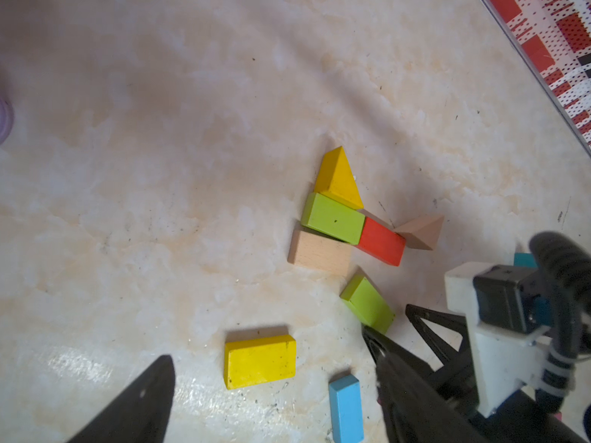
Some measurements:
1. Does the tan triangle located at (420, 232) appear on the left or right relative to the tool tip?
Right.
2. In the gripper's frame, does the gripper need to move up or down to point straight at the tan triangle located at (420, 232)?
Down.
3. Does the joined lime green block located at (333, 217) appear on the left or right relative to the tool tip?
Right.
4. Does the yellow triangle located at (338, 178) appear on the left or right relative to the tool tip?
Right.
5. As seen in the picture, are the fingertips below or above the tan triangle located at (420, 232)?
Below.
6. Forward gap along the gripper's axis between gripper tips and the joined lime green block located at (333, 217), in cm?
Around 15.5 centimeters.
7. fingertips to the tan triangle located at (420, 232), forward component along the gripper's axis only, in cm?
Around 17.1 centimeters.
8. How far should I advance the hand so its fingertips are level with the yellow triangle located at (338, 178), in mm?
Around 156 millimeters.
